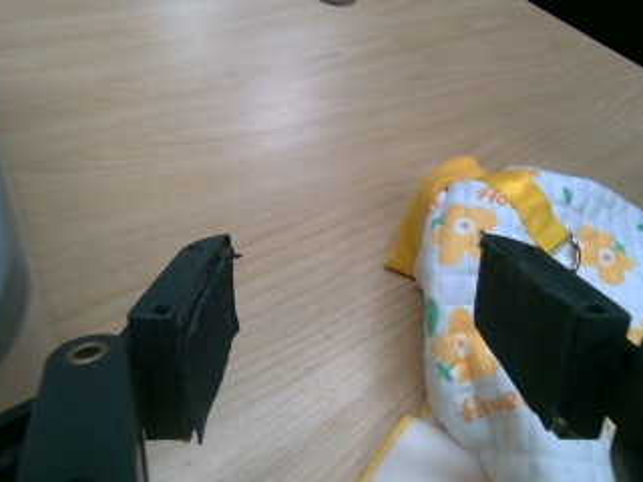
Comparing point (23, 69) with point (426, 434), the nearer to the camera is point (426, 434).
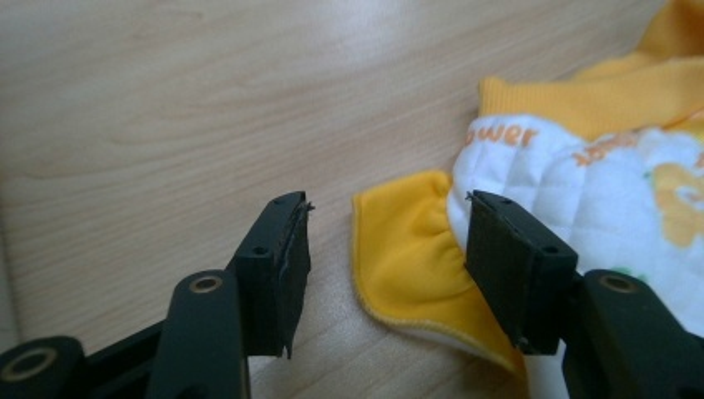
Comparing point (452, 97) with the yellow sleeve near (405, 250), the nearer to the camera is the yellow sleeve near (405, 250).
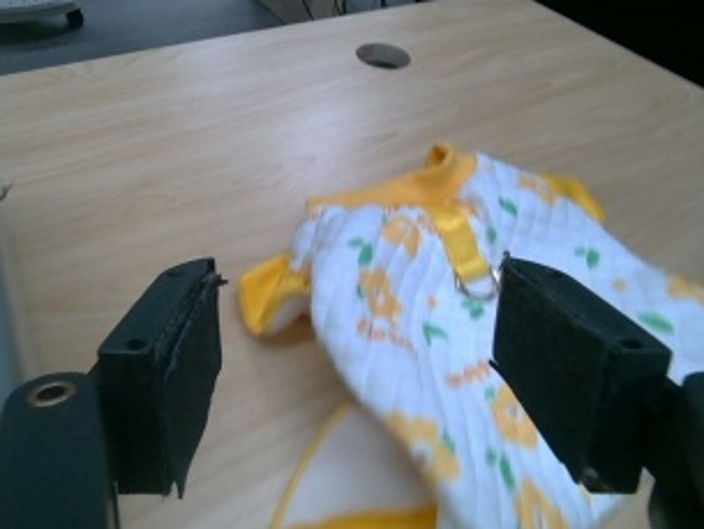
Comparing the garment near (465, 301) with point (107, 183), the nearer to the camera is the garment near (465, 301).
